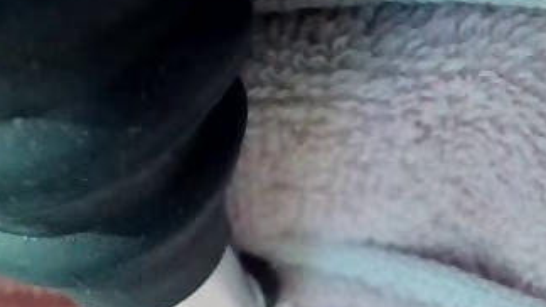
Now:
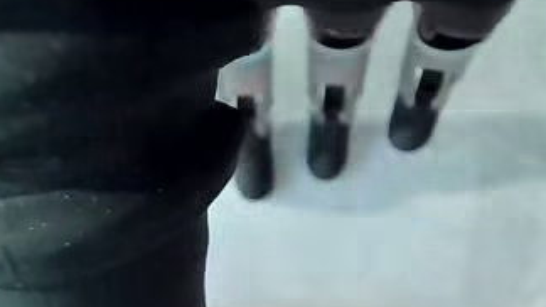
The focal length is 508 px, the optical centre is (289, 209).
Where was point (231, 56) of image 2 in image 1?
on the gripper
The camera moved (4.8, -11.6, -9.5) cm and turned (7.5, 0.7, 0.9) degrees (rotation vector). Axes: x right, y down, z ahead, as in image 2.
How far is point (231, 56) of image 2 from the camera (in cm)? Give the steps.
In image 1: it moves with the camera, so can't triangulate
Depth by eye ≈ 6.1 cm
